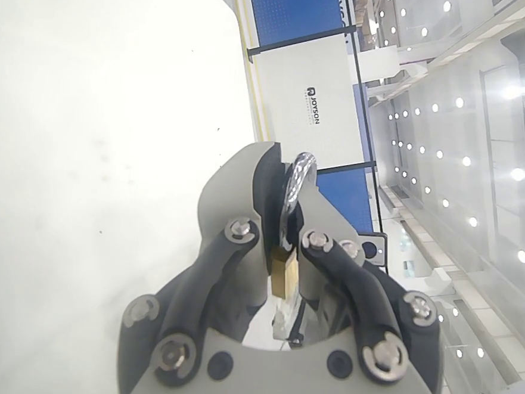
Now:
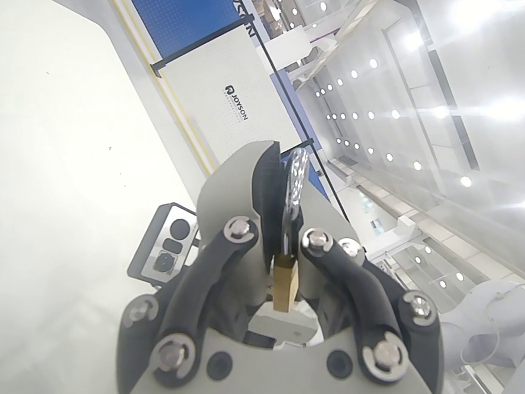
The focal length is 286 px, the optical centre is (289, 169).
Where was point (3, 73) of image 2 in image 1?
[162, 44]
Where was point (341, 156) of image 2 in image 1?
[394, 185]
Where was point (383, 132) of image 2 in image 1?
[447, 175]
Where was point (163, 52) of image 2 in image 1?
[262, 40]
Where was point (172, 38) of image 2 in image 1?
[274, 30]
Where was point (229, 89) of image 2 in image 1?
[311, 90]
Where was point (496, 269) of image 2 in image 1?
[523, 359]
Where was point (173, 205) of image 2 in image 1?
hidden
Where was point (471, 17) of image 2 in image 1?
out of view
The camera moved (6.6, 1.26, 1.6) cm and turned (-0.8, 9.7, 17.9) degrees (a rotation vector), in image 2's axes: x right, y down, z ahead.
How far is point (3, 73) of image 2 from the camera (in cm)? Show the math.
Same point in image 1: (162, 44)
Lens distortion: too large to triangulate
Estimated depth ≈ 30.1 cm
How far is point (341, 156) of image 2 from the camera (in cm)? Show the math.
Same point in image 1: (394, 185)
Lens distortion: small
With the camera's turn undone = (394, 185) rotated by (0.8, -9.7, -17.9) degrees = (342, 156)
Parallax in x = 342 - 341 = 1 px, too small to triangulate
Estimated depth ≈ 768.3 cm
